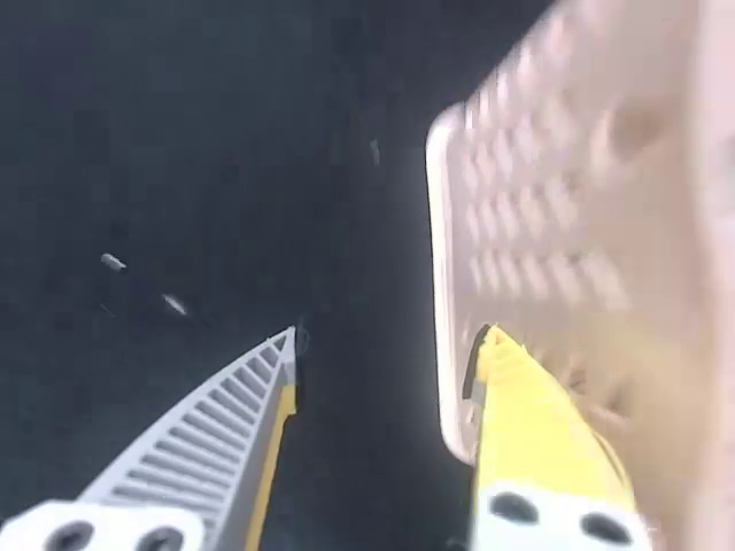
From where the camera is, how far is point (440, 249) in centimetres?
22.0

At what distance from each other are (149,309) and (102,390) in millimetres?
39

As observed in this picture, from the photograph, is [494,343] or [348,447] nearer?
[494,343]

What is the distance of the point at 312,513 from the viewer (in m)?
0.222

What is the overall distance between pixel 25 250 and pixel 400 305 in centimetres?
15.4

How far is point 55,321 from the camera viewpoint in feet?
0.698

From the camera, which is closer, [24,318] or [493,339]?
[493,339]

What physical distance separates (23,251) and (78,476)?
0.095 m

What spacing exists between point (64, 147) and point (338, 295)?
125 mm

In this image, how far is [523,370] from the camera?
118 mm

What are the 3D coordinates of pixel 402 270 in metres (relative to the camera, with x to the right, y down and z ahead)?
(0.015, -0.002, 0.221)

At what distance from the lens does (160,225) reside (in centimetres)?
21.3

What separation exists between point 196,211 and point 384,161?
80 millimetres

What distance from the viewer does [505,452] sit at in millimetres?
90

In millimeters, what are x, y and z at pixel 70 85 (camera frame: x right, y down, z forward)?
(-118, -76, 207)

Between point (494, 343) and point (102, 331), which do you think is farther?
point (102, 331)

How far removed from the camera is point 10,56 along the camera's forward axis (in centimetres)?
20.4

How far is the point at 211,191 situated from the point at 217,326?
0.184 feet

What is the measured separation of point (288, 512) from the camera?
221mm

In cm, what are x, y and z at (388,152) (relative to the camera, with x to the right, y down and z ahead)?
(0.9, -5.2, 21.8)

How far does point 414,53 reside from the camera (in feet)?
0.717
